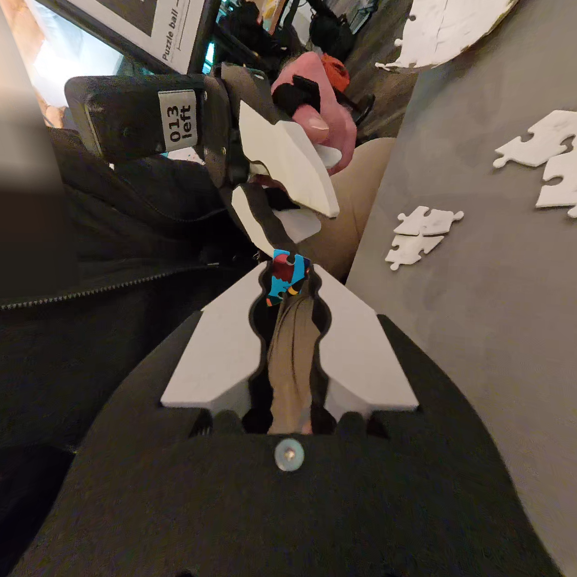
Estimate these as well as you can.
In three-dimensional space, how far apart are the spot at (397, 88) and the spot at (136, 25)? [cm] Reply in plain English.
Somewhere around 164.4 centimetres.

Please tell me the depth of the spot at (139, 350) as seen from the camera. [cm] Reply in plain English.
The depth is 25.8 centimetres.

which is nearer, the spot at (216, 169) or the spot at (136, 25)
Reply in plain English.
Closer: the spot at (216, 169)

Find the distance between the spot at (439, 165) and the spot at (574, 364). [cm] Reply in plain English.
Straight line: 15.1 centimetres.

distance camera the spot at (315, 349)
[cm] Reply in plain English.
About 7.9 centimetres from the camera.

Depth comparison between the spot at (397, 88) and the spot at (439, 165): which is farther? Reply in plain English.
The spot at (397, 88), I'd say.

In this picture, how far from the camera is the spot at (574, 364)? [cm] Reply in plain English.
Approximately 9.5 centimetres.

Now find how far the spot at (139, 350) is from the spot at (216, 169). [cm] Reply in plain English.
Close to 20.0 centimetres.

